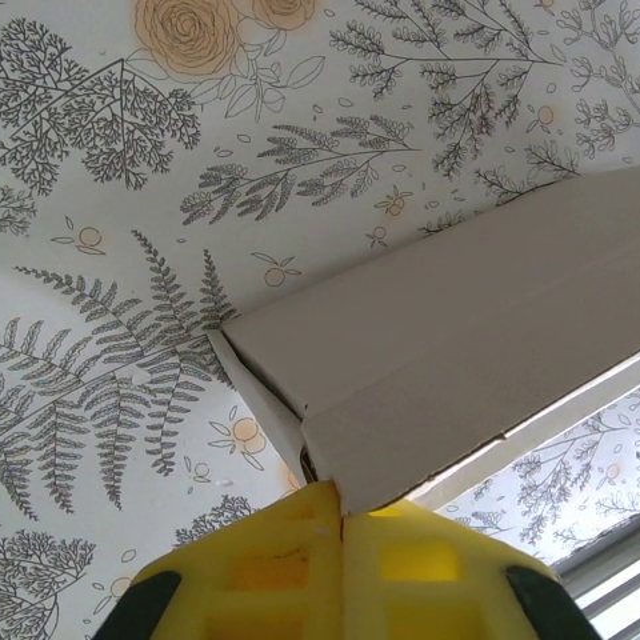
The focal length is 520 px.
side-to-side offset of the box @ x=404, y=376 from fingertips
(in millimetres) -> Roughly 14 millimetres to the right.
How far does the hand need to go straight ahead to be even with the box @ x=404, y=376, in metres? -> 0.03 metres along the approach axis.
